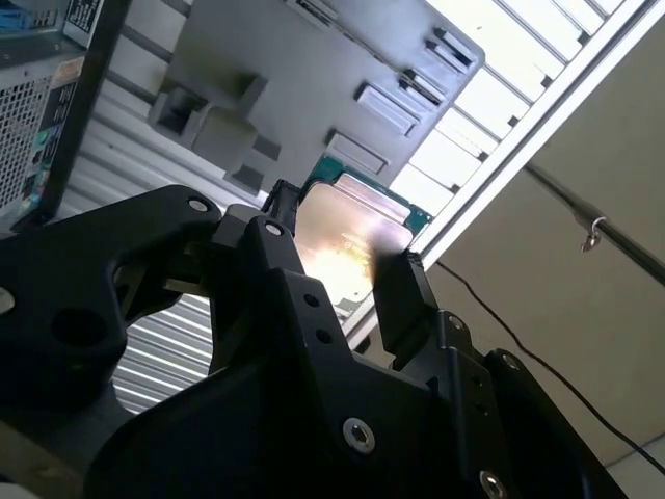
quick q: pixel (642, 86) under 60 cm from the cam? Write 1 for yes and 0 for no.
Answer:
0
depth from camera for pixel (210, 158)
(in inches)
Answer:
9.2
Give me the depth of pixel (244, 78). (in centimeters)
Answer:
34.1
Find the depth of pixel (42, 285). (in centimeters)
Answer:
6.4
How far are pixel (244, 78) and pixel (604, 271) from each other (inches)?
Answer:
61.5
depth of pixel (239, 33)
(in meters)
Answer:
0.323
